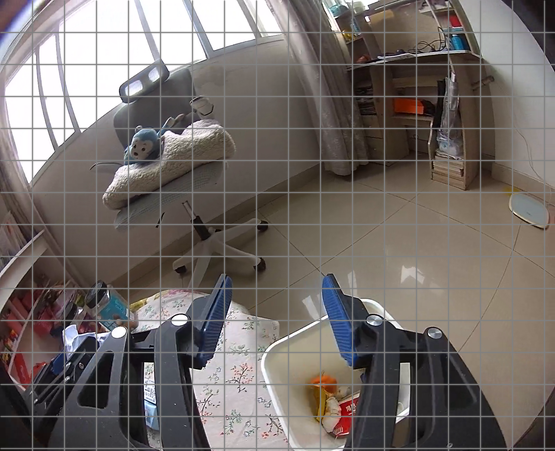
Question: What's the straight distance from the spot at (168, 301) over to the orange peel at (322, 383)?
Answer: approx. 18.0 inches

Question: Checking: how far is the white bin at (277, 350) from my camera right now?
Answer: approx. 12.8 inches

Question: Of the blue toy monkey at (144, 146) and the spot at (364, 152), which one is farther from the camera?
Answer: the spot at (364, 152)

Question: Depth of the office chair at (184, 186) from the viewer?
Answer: approx. 24.7 inches

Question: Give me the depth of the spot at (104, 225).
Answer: approx. 41.6 inches

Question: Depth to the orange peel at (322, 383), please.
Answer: approx. 14.7 inches

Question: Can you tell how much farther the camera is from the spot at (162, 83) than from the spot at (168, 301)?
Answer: approx. 12.0 inches

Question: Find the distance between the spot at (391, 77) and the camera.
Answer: approx. 40.8 inches

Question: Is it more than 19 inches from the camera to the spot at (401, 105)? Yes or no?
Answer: yes

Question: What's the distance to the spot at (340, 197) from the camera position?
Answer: approx. 46.4 inches

